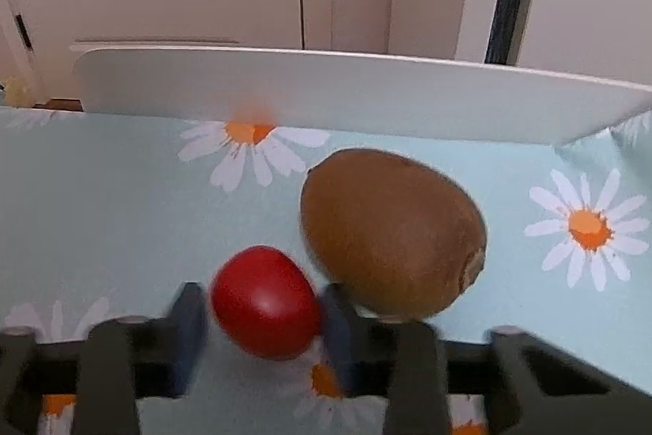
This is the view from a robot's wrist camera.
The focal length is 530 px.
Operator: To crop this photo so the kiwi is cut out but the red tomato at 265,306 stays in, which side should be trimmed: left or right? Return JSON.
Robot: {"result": "right"}
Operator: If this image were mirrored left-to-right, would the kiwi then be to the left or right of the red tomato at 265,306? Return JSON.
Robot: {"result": "left"}
